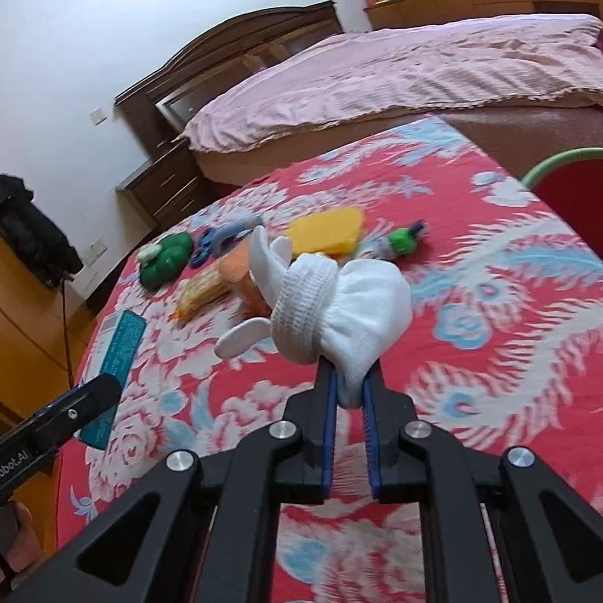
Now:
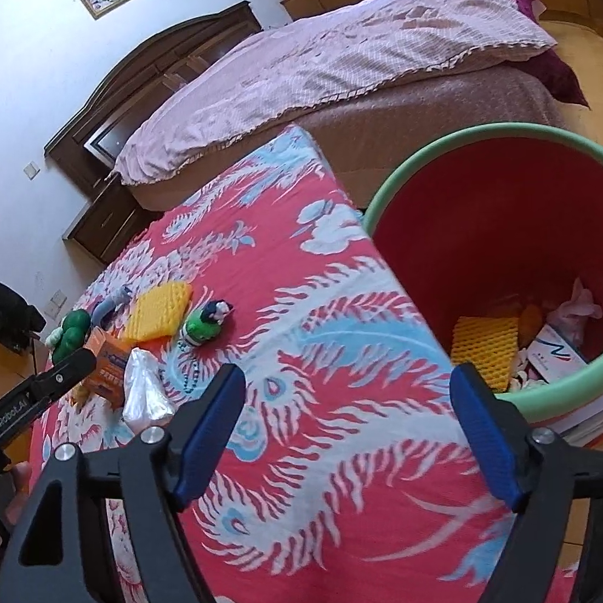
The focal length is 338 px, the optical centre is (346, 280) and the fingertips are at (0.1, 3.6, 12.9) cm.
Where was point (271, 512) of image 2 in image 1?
[504, 387]
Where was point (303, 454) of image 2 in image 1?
[529, 337]
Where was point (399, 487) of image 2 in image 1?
out of view
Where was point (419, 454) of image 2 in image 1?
out of view
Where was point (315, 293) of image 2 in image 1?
[510, 230]
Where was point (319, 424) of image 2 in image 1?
[538, 315]
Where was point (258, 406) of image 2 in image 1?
[475, 304]
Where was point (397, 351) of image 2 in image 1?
[586, 269]
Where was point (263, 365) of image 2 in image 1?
[474, 275]
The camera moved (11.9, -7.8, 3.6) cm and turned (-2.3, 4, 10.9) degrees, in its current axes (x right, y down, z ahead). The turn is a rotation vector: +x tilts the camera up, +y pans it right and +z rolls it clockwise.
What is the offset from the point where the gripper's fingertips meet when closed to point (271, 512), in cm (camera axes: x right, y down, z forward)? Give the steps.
Same point in image 1: (504, 387)
Lens distortion: too large to triangulate
Depth ~ 13.4 cm
Right of the camera ~ -3.7 cm
Down from the camera ~ 11.4 cm
From the fingertips = (right, down, depth) - fingertips = (-3.7, 11.4, 13.4) - (0.1, 3.6, 12.9) = (-3.8, 7.8, 0.5) cm
If I closed now, would that point be between the fingertips? no
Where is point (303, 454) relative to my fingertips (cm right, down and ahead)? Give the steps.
Same point in image 1: (529, 337)
Lens distortion: too large to triangulate
Depth ~ 14.8 cm
Right of the camera ~ -2.1 cm
Down from the camera ~ 8.5 cm
From the fingertips = (right, down, depth) - fingertips = (-2.1, 8.5, 14.8) - (0.1, 3.6, 12.9) = (-2.2, 4.9, 1.9) cm
If I closed now, would that point be between the fingertips? no
